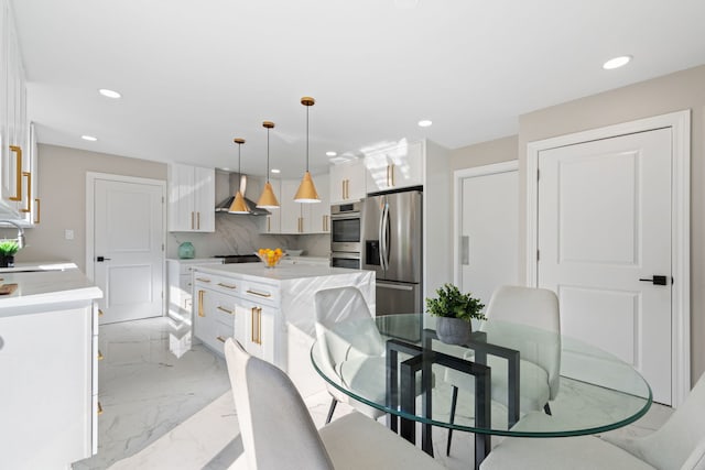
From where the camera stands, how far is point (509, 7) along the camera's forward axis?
1.58 m

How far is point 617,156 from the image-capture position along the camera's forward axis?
2.44 meters

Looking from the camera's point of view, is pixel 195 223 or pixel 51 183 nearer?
pixel 51 183

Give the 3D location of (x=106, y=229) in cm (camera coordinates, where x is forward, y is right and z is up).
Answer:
(424, -316, 7)

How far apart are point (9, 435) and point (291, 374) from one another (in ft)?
4.55

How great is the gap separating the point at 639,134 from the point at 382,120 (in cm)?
193

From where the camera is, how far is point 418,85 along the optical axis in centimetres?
239

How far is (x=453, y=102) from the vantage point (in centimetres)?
269

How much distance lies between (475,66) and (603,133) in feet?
3.92

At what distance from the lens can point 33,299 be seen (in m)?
1.27

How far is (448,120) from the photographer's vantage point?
10.1 feet

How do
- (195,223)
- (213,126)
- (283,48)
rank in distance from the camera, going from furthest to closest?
(195,223) > (213,126) > (283,48)

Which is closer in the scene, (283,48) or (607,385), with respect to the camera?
(607,385)

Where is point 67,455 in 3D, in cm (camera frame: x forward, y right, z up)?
(138, -119, -92)

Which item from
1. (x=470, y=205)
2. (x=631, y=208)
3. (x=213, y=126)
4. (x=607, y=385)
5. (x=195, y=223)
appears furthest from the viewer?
(x=195, y=223)

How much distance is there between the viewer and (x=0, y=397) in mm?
1223

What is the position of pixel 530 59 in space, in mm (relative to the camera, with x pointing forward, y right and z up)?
(2037, 1097, 1080)

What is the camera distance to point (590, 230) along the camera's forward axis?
2.56 metres

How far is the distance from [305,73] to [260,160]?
253cm

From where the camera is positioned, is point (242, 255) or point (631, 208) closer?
point (631, 208)

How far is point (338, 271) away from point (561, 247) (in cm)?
184

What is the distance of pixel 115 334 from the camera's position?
3.82 m

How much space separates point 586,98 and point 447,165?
1.61 metres
